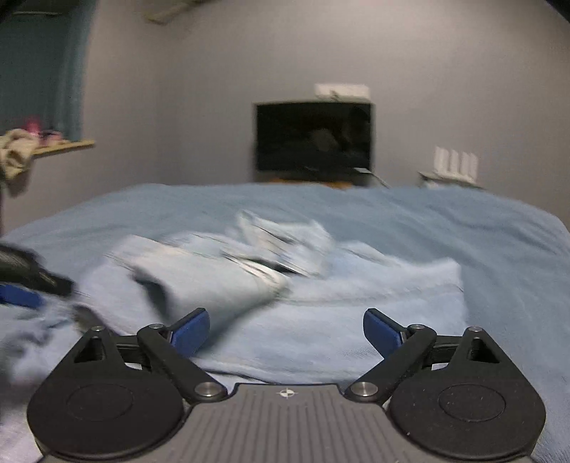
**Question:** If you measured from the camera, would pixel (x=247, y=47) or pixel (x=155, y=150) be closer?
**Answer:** Pixel (x=247, y=47)

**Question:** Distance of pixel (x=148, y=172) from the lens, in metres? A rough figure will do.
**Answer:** 2.0 metres

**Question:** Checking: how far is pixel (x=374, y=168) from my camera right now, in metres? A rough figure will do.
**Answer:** 1.6 metres

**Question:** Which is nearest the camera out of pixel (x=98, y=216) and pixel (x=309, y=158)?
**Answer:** Pixel (x=98, y=216)

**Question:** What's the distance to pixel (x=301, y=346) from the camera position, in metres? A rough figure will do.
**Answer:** 0.2 metres

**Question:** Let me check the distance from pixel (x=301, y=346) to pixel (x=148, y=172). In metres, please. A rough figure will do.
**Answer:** 2.3 metres

